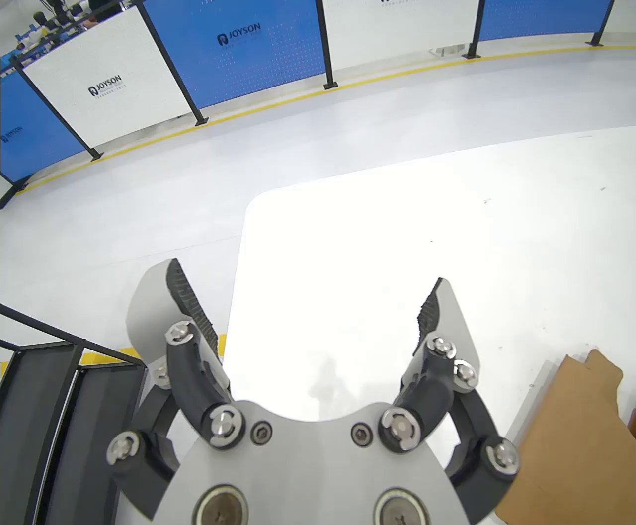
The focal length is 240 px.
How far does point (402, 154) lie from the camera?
142.1 cm

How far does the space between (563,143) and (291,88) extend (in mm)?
2356

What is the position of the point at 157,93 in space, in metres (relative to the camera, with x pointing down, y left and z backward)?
(-1.574, 1.362, -2.017)

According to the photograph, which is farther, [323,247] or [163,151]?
[163,151]

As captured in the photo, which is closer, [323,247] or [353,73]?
[323,247]

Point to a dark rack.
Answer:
(55, 407)

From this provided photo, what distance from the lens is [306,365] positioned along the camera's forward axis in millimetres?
265

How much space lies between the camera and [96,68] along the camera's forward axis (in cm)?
179.2

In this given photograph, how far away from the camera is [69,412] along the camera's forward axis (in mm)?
875

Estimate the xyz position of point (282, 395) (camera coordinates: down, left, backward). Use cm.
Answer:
(13.6, 2.9, -25.2)

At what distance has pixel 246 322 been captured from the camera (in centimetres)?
30.8

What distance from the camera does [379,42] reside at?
1914mm

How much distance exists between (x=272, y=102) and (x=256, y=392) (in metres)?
2.603

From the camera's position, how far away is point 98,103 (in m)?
1.998

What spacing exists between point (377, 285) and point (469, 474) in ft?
0.805

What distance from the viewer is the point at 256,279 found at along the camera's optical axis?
1.121 feet

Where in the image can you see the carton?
[571, 437]

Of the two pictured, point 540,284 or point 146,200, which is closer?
point 540,284

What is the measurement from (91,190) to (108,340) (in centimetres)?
172.4
